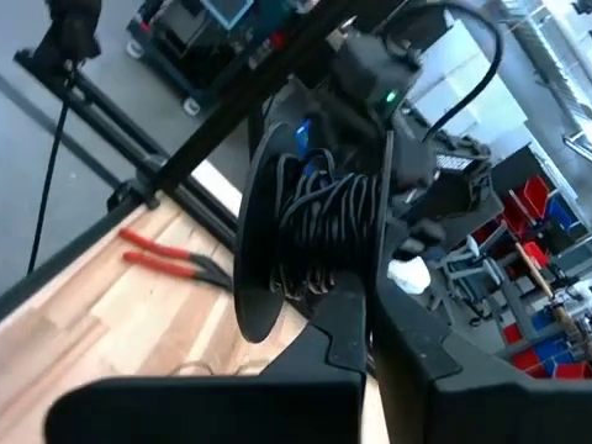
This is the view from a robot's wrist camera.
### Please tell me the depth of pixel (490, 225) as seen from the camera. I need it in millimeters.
around 3745 millimeters

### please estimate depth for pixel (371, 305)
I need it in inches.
around 3.5 inches

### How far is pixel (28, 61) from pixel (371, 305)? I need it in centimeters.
around 73.6 centimeters

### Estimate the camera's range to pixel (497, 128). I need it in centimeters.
around 459.4 centimeters

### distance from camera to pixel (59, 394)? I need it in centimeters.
around 40.9 centimeters

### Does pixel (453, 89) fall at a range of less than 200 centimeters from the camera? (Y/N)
N

